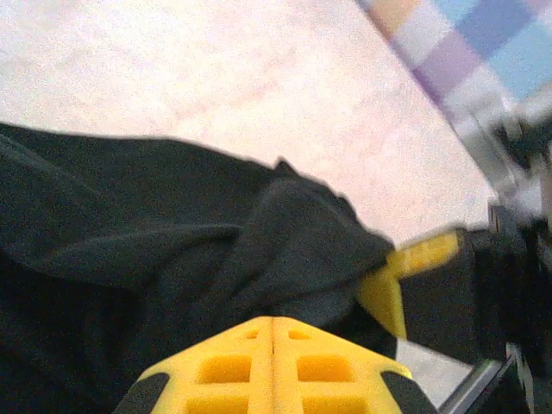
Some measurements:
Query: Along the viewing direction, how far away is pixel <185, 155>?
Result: About 0.291 meters from the camera.
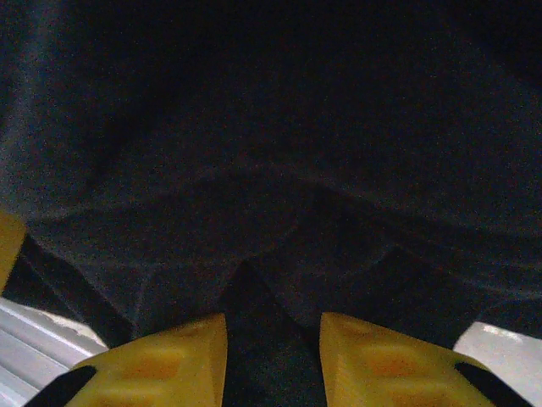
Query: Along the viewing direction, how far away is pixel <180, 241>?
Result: About 0.079 meters from the camera.
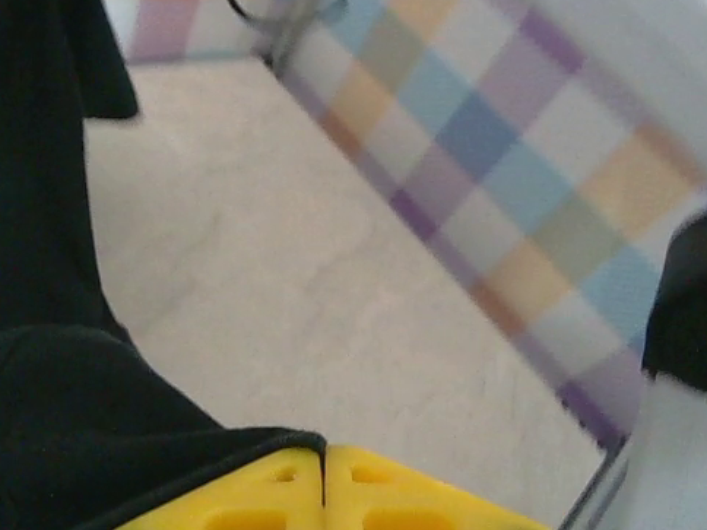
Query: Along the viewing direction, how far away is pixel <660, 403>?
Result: About 0.293 meters from the camera.
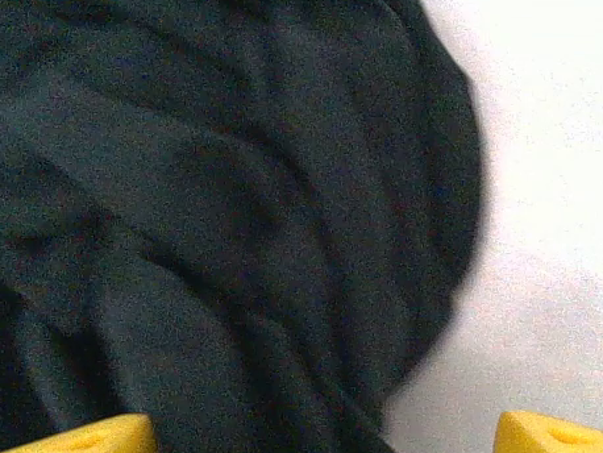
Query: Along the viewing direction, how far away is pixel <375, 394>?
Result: About 0.149 meters from the camera.
